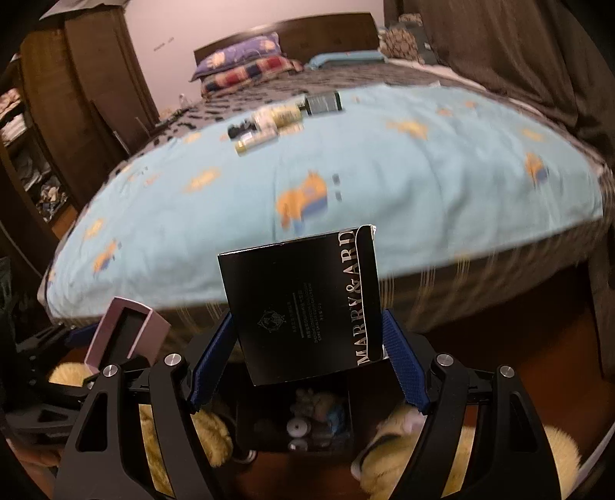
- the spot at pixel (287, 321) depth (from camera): 0.11 m
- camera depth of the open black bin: 0.43 m
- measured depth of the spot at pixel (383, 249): 0.18 m
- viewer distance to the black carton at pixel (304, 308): 0.11 m
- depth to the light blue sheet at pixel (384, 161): 0.21 m
